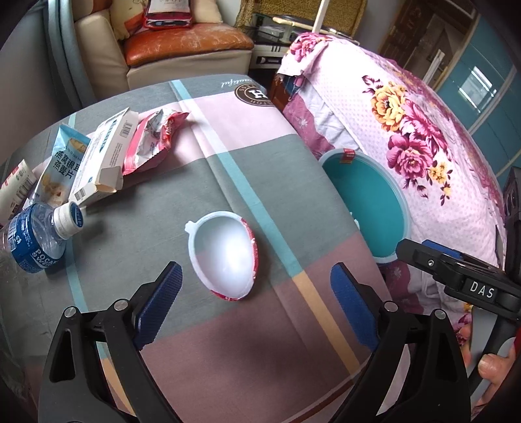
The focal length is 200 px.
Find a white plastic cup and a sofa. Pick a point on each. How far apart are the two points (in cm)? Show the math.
White plastic cup: pixel (225, 254), depth ≈ 16.1 cm
Sofa: pixel (182, 52), depth ≈ 63.0 cm
Offset in the image plane ≈ 79.2 cm
Depth offset = 63.0 - 16.1 = 46.9 cm
Total distance = √(offset in the image plane² + depth offset²) = √(79.2² + 46.9²) = 92.0 cm
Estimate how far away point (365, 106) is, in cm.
40.7
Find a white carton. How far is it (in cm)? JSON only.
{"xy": [104, 156], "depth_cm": 15.6}
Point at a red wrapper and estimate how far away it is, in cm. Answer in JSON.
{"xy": [150, 140], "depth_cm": 19.2}
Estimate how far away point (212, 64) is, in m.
0.762
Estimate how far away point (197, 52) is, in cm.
66.8
